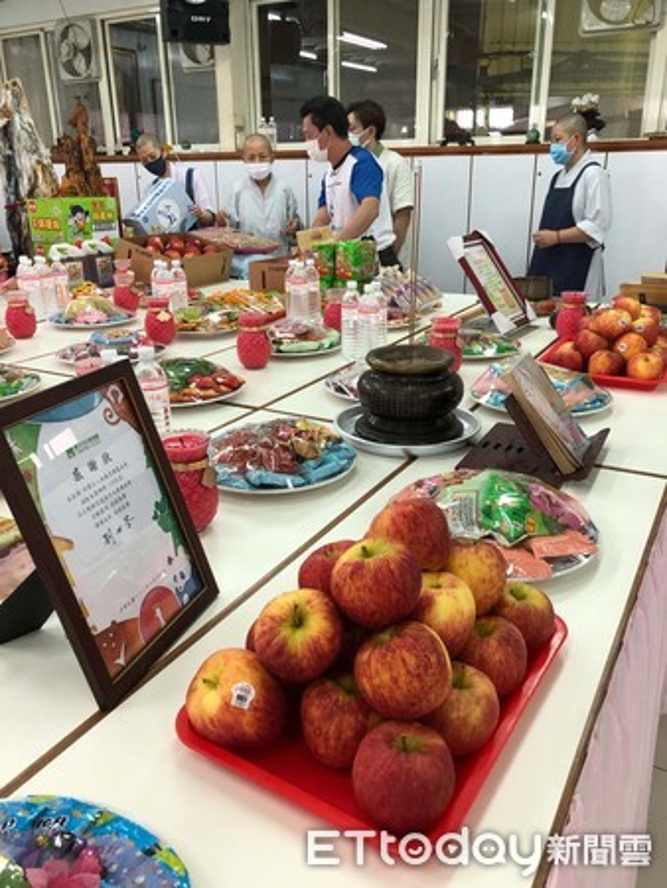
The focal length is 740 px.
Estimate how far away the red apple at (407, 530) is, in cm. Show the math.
Endpoints: (375, 515), (448, 558)
Physical size ≈ 8.8 cm
Apparent size = √((448 - 375)² + (558 - 515)²) = 85 px
Depth = focal length · physical size / apparent size = 740 · 8.8 / 85 = 76.6 cm
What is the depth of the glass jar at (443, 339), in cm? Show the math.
Endpoints: (454, 316), (457, 370)
Physical size ≈ 13.3 cm
Apparent size = √((457 - 454)² + (370 - 316)²) = 54 px
Depth = focal length · physical size / apparent size = 740 · 13.3 / 54 = 182.3 cm
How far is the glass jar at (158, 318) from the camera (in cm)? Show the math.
Endpoints: (160, 298), (160, 345)
Physical size ≈ 14.2 cm
Apparent size = 345 - 298 = 47 px
Depth = focal length · physical size / apparent size = 740 · 14.2 / 47 = 223.6 cm
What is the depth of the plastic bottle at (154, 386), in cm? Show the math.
Endpoints: (138, 347), (170, 427)
Physical size ≈ 15.7 cm
Apparent size = √((170 - 138)² + (427 - 347)²) = 86 px
Depth = focal length · physical size / apparent size = 740 · 15.7 / 86 = 135.1 cm
